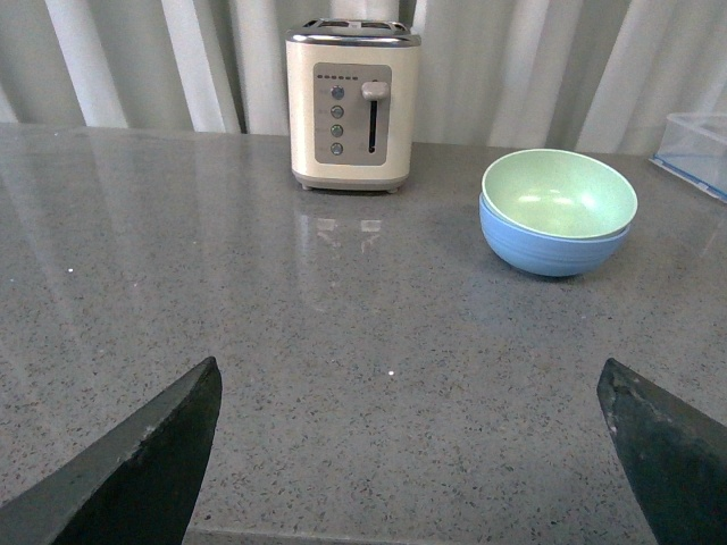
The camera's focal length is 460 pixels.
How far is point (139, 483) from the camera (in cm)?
6.9
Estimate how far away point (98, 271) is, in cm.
40.9
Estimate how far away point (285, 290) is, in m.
0.394
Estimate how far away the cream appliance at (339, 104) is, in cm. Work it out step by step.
Real span ≈ 14.2 cm
Edge pixels: (289, 102), (413, 107)
Span in pixels = sqrt((413 - 289)^2 + (107 - 102)^2) = 124 px
Depth = focal length * real span / span in pixels = 460 * 14.2 / 124 = 52.7 cm
